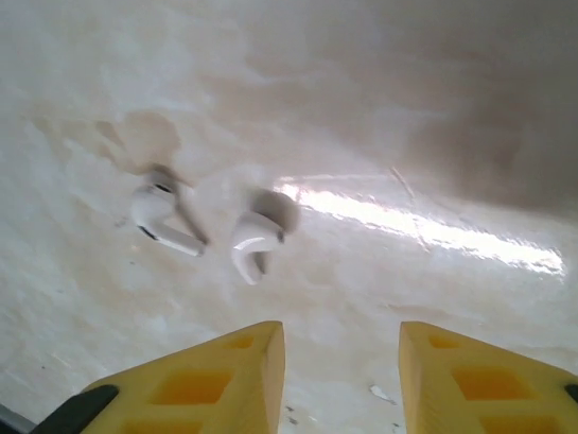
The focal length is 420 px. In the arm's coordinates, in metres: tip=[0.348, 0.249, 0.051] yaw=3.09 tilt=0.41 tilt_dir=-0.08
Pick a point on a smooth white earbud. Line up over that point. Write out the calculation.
Smooth white earbud: at (258, 235)
Where the gripper would land: (395, 245)
Offset right in the image ≈ -0.045 m
Offset up in the image ≈ -0.002 m
Image right, in the arm's axes = (cos(yaw), sin(yaw)) = (cos(3.09), sin(3.09)) = (-0.999, 0.052)
Image up, in the arm's axes = (-sin(yaw), cos(yaw)) = (-0.052, -0.999)
Move = offset right × image right + offset up × image up = -0.045 × (-0.999, 0.052) + (-0.002) × (-0.052, -0.999) = (0.045, 0.000) m
Target = tip + move = (0.348, 0.249) + (0.045, 0.000) = (0.393, 0.249) m
Length of the move = √(0.045² + 0.000²) = 0.045 m
Lined up to begin with (within 0.02 m)? 0.045 ≥ 0.02, so no
